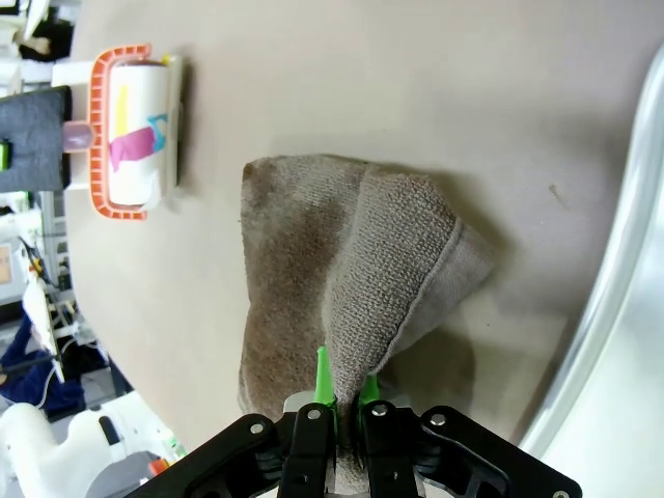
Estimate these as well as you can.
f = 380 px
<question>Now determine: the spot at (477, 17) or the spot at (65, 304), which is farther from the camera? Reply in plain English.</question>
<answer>Between the spot at (477, 17) and the spot at (65, 304), the more distant from the lens is the spot at (65, 304).</answer>
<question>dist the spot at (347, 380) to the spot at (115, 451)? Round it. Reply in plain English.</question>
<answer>Between the spot at (347, 380) and the spot at (115, 451), the distance is 65 centimetres.</answer>
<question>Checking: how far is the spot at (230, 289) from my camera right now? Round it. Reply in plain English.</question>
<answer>The spot at (230, 289) appears at a camera distance of 27 centimetres.</answer>
